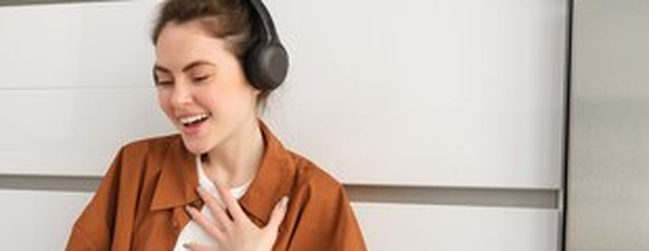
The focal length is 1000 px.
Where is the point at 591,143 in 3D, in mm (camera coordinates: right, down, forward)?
(325, 22, 1225)

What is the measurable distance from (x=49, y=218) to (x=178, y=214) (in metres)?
0.40

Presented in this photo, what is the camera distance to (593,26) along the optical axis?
4.04ft

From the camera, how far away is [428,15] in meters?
1.35

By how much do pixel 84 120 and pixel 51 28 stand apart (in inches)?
6.1

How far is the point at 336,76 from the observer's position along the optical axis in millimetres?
1393

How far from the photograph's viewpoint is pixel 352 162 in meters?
1.38

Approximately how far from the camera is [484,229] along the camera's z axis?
1.32 meters

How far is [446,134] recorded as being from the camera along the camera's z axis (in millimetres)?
1332

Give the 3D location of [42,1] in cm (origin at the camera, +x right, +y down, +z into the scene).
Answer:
(-44, -20, 156)

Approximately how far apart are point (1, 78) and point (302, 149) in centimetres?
51

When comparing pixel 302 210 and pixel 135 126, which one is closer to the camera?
pixel 302 210

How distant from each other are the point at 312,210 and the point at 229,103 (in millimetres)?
164

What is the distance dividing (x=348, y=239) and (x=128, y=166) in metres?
0.31

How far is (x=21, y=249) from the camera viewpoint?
5.07 ft

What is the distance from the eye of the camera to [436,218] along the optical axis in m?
1.34

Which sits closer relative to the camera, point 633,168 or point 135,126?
point 633,168

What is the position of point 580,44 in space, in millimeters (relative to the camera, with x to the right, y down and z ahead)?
(314, -99, 1236)

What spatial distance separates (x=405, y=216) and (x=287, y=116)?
0.22m

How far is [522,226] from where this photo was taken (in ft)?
4.27

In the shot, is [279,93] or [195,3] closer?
[195,3]
